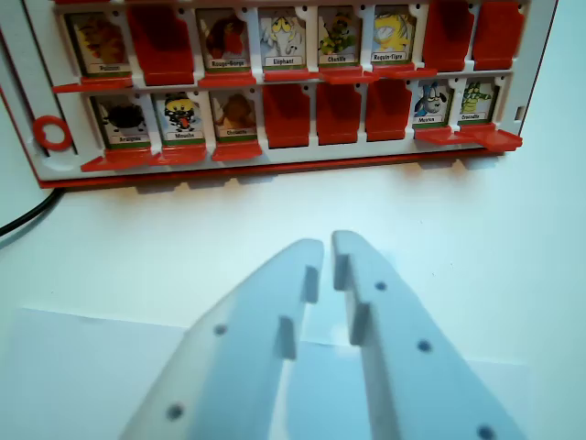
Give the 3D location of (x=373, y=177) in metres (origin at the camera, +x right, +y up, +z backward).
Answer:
(0.052, 0.023, -0.216)

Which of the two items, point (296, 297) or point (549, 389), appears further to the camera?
point (549, 389)

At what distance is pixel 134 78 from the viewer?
168 millimetres

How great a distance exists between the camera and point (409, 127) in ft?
0.66

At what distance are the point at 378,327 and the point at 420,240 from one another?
0.499 ft

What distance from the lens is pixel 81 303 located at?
0.589 feet

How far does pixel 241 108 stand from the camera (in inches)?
7.37

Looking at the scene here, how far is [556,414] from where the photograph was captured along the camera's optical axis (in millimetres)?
179

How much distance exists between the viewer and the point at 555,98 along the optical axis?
0.24 meters

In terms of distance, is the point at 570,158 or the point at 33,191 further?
the point at 570,158

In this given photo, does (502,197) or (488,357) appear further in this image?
(502,197)

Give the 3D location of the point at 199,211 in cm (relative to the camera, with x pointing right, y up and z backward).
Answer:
(-6.2, 0.0, -20.1)

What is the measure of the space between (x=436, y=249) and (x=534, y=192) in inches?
3.38

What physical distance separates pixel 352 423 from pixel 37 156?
22.8 centimetres

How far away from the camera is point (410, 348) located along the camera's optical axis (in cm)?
6.2

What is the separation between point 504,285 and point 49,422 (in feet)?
0.88

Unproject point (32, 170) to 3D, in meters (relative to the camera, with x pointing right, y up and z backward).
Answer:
(-0.152, 0.023, -0.182)

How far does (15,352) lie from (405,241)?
0.23 meters

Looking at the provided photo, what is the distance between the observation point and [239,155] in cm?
18.4

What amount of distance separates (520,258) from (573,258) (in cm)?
3.8

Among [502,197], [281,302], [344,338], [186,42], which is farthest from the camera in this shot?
[502,197]

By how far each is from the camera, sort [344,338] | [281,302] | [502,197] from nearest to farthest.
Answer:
[281,302], [344,338], [502,197]

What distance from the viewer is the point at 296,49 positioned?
0.18 meters
